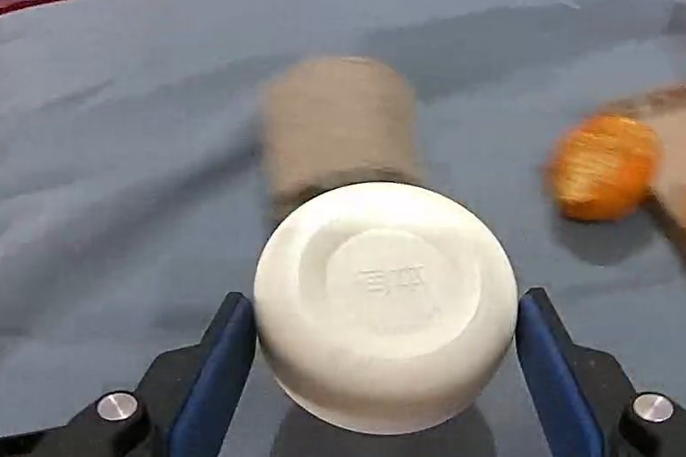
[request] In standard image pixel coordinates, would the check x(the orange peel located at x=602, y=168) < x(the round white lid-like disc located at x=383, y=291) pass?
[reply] no
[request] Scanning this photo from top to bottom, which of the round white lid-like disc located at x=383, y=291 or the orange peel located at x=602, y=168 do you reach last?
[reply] the round white lid-like disc
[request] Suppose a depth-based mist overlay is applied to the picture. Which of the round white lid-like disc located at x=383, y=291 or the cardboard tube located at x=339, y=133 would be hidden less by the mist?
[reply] the round white lid-like disc
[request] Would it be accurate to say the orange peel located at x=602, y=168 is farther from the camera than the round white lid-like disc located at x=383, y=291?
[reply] yes
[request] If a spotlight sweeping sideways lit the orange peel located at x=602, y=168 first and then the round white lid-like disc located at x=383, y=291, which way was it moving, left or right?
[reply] left
